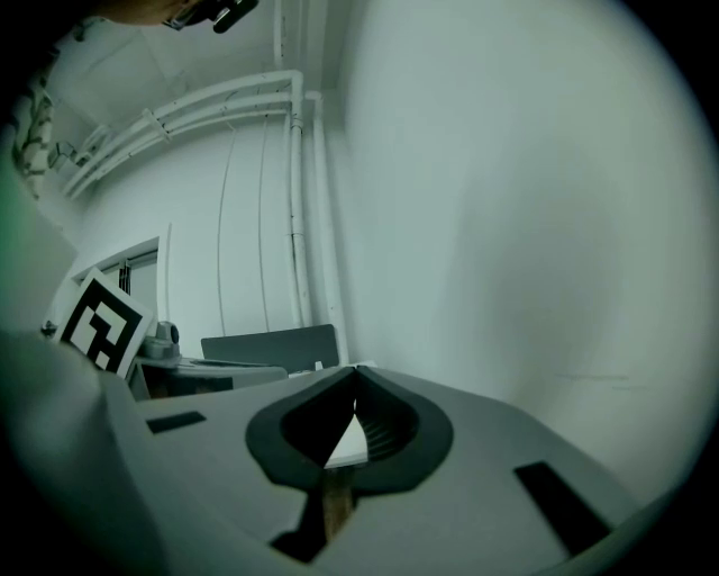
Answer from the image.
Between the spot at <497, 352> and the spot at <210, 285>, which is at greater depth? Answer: The spot at <210, 285>.
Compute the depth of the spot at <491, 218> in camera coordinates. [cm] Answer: Roughly 26.5 centimeters.
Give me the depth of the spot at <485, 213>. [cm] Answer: Roughly 27.5 centimeters.
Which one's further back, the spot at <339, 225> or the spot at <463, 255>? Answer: The spot at <339, 225>.
